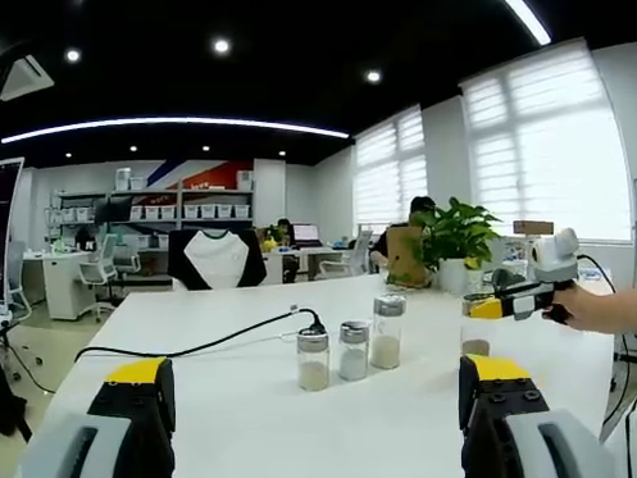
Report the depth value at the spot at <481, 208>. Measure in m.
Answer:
Around 0.88 m
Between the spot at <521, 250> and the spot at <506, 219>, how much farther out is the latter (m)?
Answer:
Around 0.64 m
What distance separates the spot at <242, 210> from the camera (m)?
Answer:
Around 4.98 m
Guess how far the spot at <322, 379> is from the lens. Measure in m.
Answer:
Around 0.36 m
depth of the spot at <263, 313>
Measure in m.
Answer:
Around 0.75 m
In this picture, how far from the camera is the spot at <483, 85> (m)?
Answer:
Around 2.13 m
